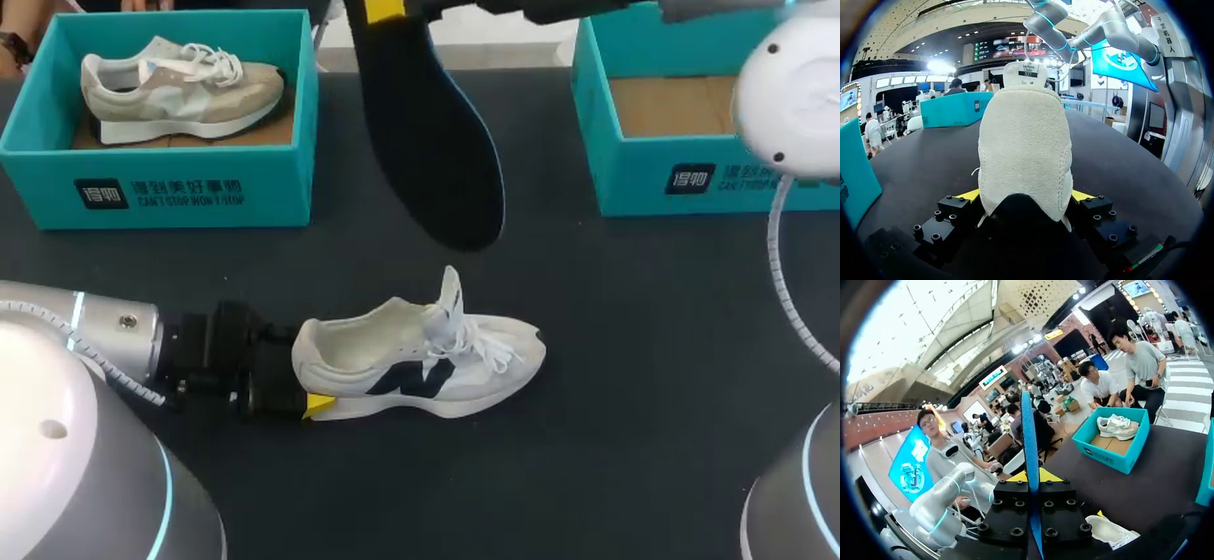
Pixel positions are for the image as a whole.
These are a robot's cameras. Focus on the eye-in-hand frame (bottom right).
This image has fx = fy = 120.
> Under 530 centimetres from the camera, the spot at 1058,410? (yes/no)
Yes
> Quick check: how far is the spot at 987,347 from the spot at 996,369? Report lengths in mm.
Close to 1629 millimetres.
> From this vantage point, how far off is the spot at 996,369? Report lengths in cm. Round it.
Somewhere near 655 centimetres.
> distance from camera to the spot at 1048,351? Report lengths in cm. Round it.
It's about 589 centimetres away.
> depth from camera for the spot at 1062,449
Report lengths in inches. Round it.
The spot at 1062,449 sits about 36 inches away.
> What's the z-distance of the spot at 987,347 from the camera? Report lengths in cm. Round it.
The camera is 506 centimetres from the spot at 987,347.
